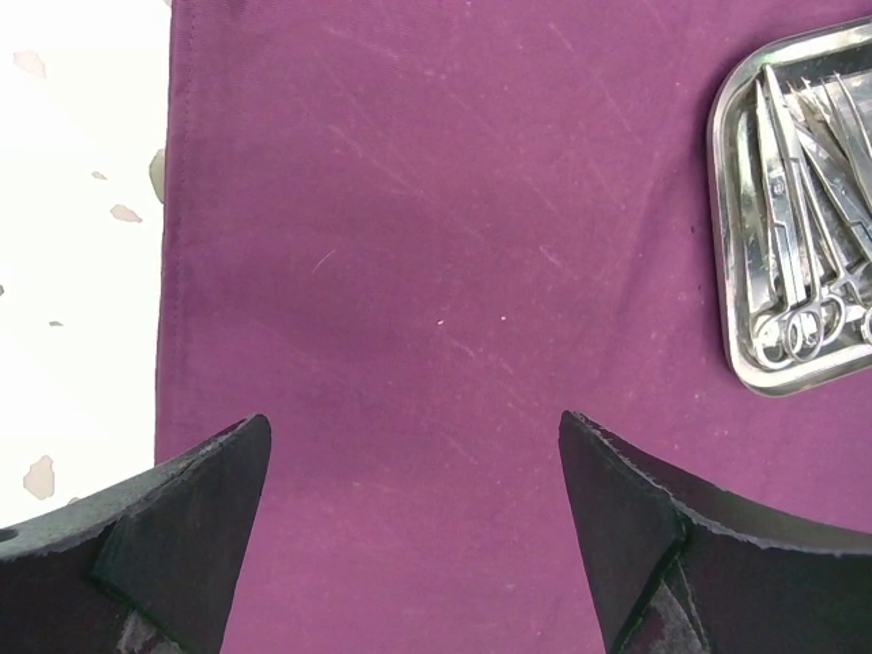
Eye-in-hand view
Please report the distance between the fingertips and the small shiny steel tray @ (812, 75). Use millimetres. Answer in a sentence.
The straight-line distance between the gripper tips and the small shiny steel tray @ (812, 75) is 234 mm.

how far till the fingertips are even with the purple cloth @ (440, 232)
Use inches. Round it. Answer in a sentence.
For the fingertips to be even with the purple cloth @ (440, 232), the arm must advance 4 in.

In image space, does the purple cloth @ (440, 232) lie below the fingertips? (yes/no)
No.

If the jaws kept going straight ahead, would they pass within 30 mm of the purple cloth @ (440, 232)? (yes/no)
yes

